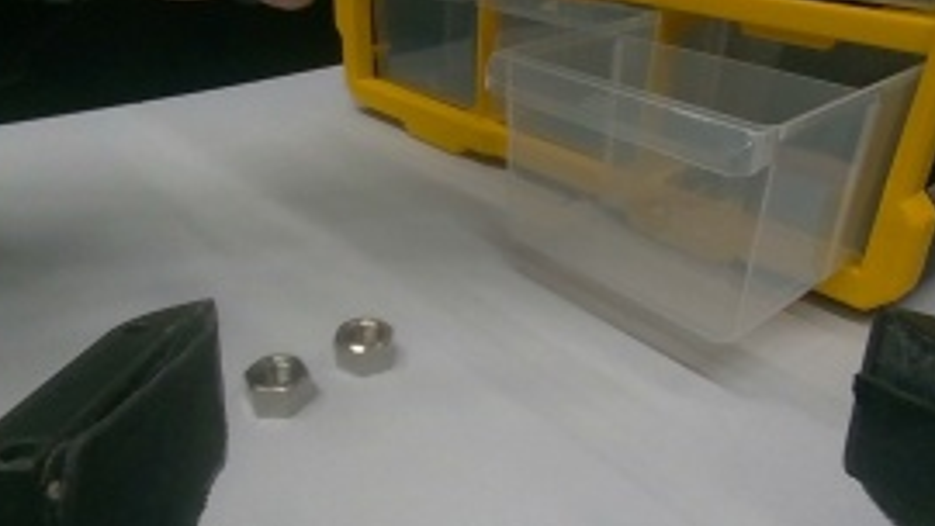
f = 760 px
Nudging the nut at x=278, y=382 so it sits nearer the image's vertical centre line means moving it which way, right or left?
A: left
B: right
B
Sweeping your eyes across from the left edge, would the yellow parts organizer at x=915, y=5 be seen after or before the midpoint?
A: after
B: before
A
